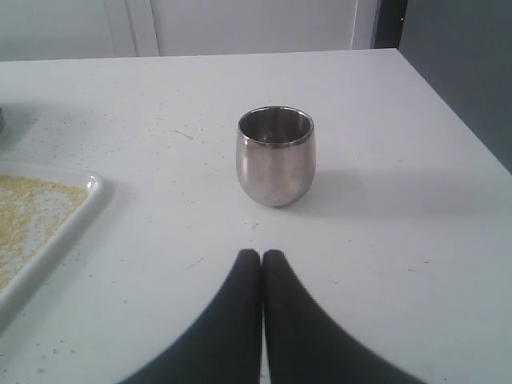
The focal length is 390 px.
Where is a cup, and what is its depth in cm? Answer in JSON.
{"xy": [276, 158], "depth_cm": 32.2}
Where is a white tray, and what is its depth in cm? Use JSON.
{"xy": [27, 280], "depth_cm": 29.9}
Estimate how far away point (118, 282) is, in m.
0.296
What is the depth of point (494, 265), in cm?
29.9
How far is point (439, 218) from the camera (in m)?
0.340
